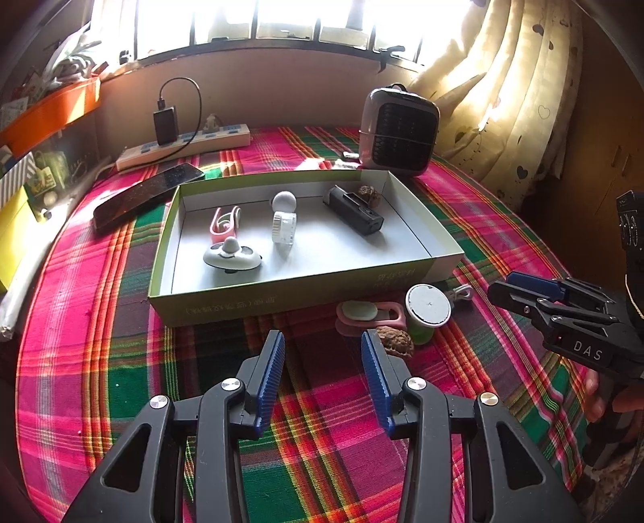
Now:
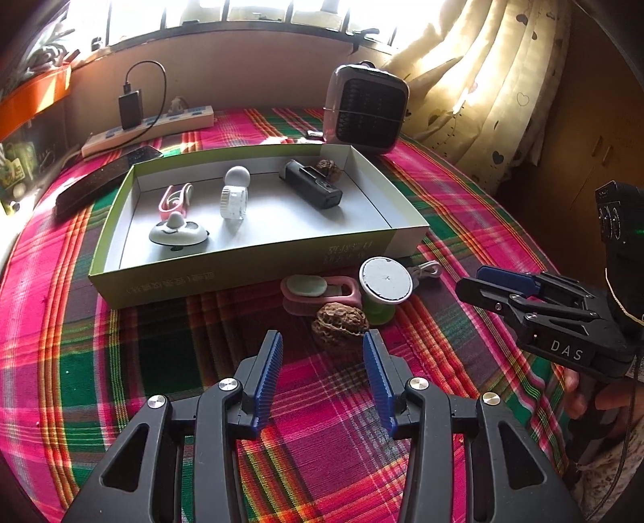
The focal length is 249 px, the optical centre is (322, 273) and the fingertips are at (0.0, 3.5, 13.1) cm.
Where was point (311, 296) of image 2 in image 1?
[364, 320]
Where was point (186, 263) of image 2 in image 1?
[249, 289]
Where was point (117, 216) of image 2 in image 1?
[168, 237]
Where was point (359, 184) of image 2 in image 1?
[397, 210]
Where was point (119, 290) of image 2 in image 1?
[178, 310]
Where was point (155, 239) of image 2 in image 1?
[210, 262]
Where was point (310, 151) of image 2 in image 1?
[351, 176]
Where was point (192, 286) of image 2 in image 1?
[252, 309]
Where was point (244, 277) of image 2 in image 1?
[301, 301]
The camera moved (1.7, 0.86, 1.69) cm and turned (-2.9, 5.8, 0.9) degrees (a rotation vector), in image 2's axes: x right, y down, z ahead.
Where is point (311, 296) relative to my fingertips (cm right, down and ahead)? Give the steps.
Same point in image 1: (364, 320)
Lens distortion: small
With the camera's turn undone = (364, 320) rotated by (2.9, -5.8, -0.9) degrees = (339, 306)
Parallax in x = 339 − 311 = 28 px
Pixels from centre = 339 − 322 = 17 px
Depth = (focal length × move right − pixels from centre × move ahead) ÷ parallax = (249 × 1.7 − 17 × 1.69) ÷ 28 = (423.3 − 28.73) ÷ 28 = 394.57 ÷ 28 = 14.1 cm
Right of the camera = (x − centre x) × depth ÷ focal length = (311 − 322) × 14.1 ÷ 249 = -0.6 cm
Down from the camera = (y − centre y) × depth ÷ focal length = (296 − 273) × 14.1 ÷ 249 = 1.3 cm
From the fingertips = (right, down, depth) − fingertips = (-0.6, 1.3, 14.1) − (0.0, 3.5, 13.1) = (-0.6, -2.2, 1.0) cm
Between the fingers? no
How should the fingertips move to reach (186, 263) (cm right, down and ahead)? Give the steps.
Same point in image 1: (249, 289)
Lens distortion: too large to triangulate
Estimated depth ≈ 12.0 cm
Right of the camera ≈ -7.3 cm
Down from the camera ≈ -0.6 cm
From the fingertips = (right, down, depth) − fingertips = (-7.3, -0.6, 12.0) − (0.0, 3.5, 13.1) = (-7.3, -4.1, -1.1) cm
Between the fingers? no
